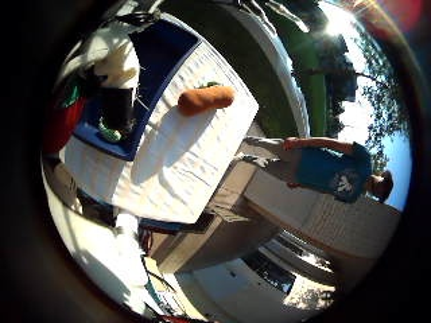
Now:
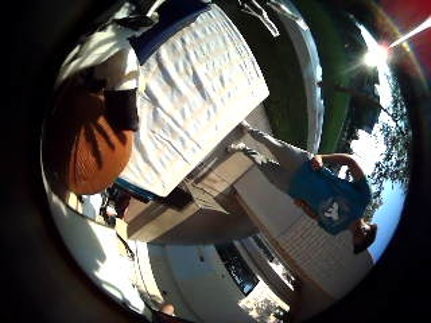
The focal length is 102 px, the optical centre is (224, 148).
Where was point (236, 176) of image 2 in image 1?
[244, 185]
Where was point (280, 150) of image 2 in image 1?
[278, 146]
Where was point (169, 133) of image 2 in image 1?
[189, 165]
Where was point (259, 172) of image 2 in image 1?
[265, 174]
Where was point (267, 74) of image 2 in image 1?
[248, 85]
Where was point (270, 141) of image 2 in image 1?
[266, 143]
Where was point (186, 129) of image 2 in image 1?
[203, 158]
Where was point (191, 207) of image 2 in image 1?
[212, 226]
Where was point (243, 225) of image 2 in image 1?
[264, 228]
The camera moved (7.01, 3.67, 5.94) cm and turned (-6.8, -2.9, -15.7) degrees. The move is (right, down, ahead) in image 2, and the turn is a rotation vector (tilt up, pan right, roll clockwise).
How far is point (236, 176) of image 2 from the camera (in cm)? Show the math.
Match in image 1: (244, 185)
Lens distortion: small
Without the rotation = (244, 185) rotated by (6.8, 2.9, 15.7) degrees = (240, 177)
Shift in x = 240 - 236 = 4 px, too small to triangulate
Depth by eye ≈ 180.3 cm
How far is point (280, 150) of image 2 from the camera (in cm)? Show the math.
Match in image 1: (278, 146)
Lens distortion: too large to triangulate
Depth by eye ≈ 80.1 cm
